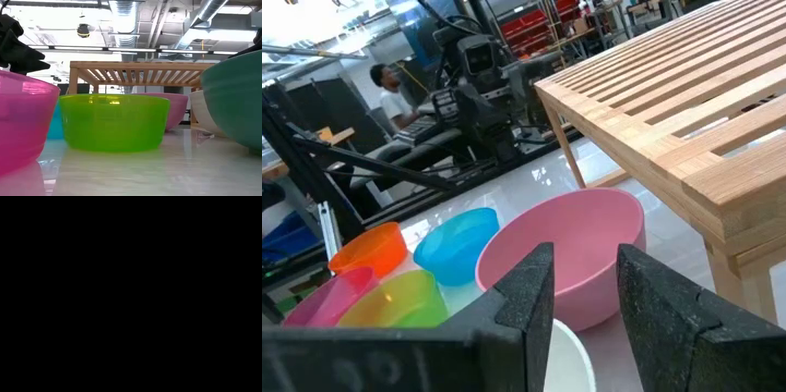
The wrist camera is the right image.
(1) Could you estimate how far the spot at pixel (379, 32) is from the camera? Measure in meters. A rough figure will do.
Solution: 3.81 m
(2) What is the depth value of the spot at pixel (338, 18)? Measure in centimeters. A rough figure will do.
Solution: 372 cm
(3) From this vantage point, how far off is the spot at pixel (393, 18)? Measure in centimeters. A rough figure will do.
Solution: 379 cm
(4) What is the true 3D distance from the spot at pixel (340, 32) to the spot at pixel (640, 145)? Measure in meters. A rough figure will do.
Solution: 4.41 m
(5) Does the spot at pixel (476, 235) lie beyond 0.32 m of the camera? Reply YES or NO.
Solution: YES
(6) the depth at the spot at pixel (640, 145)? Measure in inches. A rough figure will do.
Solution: 6 in
